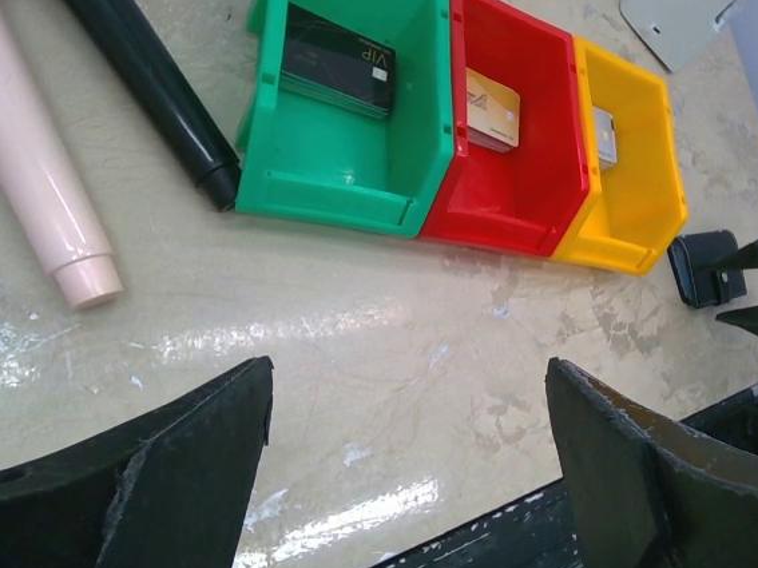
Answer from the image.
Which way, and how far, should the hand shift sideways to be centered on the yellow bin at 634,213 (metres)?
0.196 metres to the right.
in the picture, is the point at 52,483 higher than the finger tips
No.
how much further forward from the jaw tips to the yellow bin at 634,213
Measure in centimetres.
29.0 centimetres.
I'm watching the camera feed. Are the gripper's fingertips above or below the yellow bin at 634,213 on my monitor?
Below.
